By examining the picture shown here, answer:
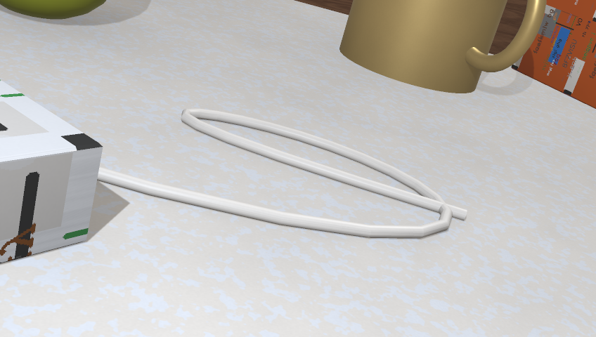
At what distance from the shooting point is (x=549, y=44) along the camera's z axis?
561 millimetres

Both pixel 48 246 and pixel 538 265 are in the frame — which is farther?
pixel 538 265

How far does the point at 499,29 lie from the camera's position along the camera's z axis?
3.445 m

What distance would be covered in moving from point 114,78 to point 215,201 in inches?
4.59

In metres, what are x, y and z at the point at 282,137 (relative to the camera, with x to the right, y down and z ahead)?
(-0.006, -0.013, 0.309)

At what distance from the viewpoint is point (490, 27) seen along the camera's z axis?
0.457 meters

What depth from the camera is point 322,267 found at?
217mm

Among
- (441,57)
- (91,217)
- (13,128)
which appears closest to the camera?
(13,128)

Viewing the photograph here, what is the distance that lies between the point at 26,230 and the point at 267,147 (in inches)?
4.64

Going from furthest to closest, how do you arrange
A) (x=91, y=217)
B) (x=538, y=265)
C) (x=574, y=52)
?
(x=574, y=52), (x=538, y=265), (x=91, y=217)

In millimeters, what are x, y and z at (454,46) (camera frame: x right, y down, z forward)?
(91, -71, 447)

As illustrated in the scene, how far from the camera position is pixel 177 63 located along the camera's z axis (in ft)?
1.205

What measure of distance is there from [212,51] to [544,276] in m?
0.221

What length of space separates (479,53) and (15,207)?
0.331m

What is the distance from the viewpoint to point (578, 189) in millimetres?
349

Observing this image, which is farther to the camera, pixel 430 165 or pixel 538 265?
pixel 430 165

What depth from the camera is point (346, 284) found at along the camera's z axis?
0.695 feet

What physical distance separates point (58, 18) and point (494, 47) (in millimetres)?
3298

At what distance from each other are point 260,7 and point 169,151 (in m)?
0.309

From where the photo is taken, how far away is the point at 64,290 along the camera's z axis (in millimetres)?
175

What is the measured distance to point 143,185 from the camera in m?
0.228

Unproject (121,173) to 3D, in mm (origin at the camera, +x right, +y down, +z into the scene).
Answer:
(-53, 2, 229)

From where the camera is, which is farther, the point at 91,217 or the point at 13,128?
the point at 91,217
